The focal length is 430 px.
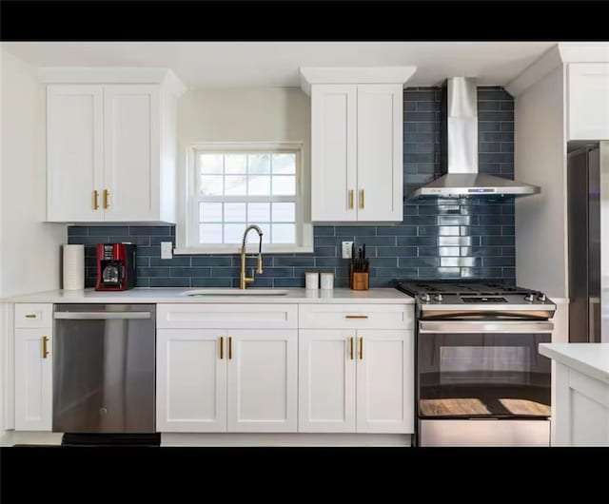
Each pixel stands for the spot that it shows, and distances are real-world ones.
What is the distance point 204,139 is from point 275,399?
6.19 feet

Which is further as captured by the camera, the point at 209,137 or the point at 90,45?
the point at 209,137

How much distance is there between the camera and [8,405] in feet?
8.25

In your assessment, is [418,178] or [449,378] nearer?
[449,378]

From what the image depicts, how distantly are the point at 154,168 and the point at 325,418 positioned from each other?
190 centimetres

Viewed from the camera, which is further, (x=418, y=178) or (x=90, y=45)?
(x=418, y=178)

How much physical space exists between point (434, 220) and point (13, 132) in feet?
9.17

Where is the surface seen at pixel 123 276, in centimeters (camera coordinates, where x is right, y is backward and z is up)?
(-122, -290, -16)

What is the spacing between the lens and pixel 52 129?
2805 mm

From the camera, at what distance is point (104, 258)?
288 centimetres

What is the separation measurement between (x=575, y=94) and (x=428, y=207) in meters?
1.09

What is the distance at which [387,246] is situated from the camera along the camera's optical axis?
3.14 meters

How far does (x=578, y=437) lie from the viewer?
3.76 ft

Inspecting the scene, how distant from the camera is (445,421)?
246 centimetres

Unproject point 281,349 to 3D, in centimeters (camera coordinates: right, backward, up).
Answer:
(-14, -251, -57)

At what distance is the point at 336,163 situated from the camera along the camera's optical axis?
281 cm

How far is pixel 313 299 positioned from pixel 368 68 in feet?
4.89

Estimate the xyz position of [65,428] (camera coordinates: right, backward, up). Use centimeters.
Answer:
(-140, -252, -103)

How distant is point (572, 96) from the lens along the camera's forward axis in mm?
2512

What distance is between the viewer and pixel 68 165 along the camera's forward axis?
2.81m

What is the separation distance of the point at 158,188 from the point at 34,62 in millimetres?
1064
